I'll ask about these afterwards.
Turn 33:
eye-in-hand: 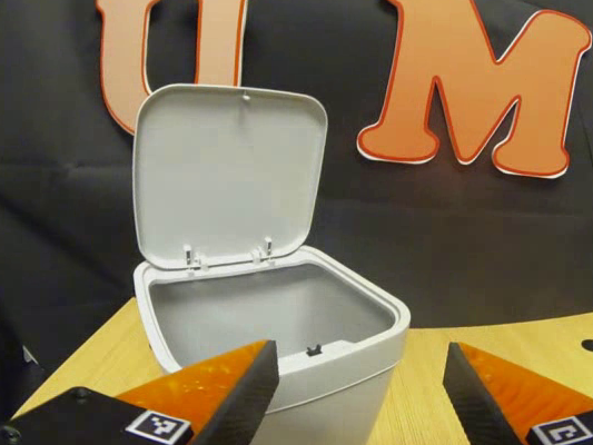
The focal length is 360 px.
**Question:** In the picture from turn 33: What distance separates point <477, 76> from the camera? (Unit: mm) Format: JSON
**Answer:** {"value_mm": 413}

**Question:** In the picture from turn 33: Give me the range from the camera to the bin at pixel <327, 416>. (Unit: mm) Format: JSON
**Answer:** {"value_mm": 271}

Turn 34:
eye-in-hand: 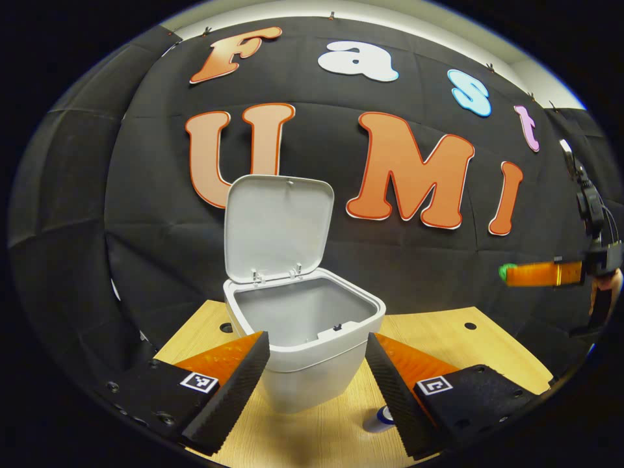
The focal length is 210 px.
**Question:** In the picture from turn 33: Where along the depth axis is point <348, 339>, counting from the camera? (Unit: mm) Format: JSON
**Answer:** {"value_mm": 404}

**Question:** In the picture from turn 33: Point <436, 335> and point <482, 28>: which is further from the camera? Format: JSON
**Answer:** {"value": "point <436, 335>"}

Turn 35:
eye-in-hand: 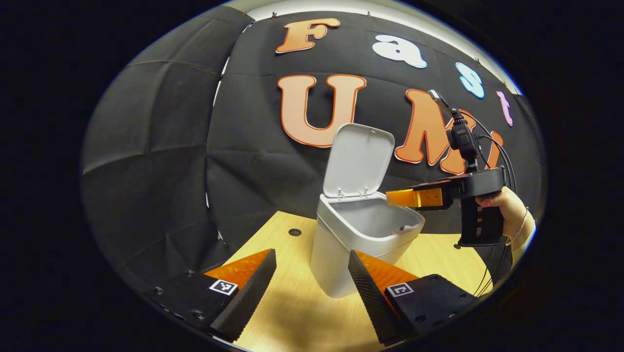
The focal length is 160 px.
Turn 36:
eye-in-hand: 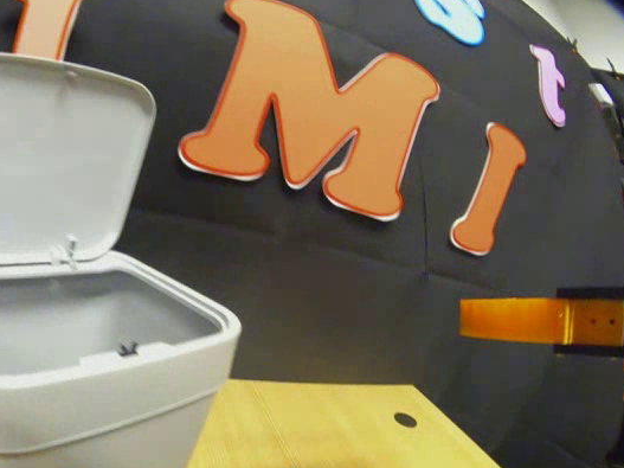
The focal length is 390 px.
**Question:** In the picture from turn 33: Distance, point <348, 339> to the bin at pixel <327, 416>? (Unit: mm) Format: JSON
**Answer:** {"value_mm": 143}

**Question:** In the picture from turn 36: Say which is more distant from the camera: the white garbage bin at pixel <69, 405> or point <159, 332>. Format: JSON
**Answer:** {"value": "point <159, 332>"}

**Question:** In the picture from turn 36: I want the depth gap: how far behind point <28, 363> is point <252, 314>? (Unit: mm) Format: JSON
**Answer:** {"value_mm": 302}

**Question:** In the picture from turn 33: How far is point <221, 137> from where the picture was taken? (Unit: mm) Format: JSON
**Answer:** {"value_mm": 339}

